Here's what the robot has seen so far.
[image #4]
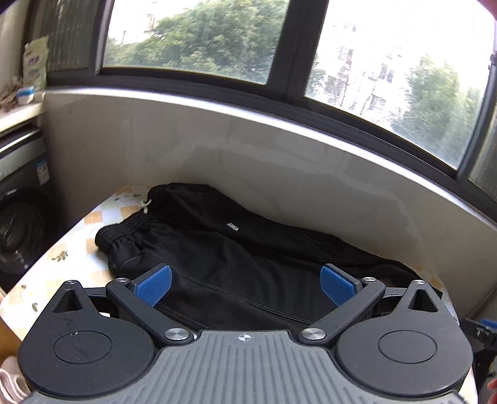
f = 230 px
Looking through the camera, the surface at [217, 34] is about 21.4 in away.
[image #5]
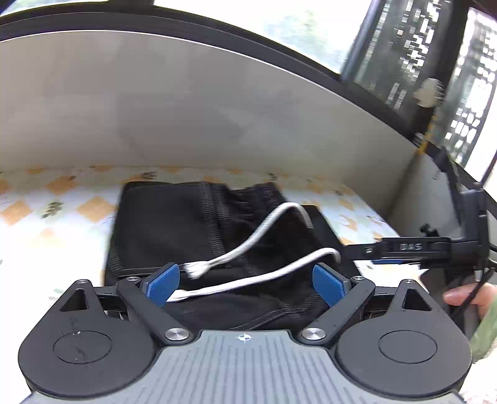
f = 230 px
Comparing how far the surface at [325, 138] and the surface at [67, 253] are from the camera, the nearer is the surface at [67, 253].
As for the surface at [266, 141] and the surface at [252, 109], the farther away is the surface at [266, 141].
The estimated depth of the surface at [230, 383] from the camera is 1.5 in.
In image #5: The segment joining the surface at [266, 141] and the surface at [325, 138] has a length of 6.9 in.
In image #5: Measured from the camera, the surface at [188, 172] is 18.1 in away.
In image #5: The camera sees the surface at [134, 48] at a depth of 10.3 in.
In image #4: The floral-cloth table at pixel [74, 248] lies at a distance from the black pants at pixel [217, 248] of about 13.1 in.
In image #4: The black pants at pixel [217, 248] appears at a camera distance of 18.4 in.
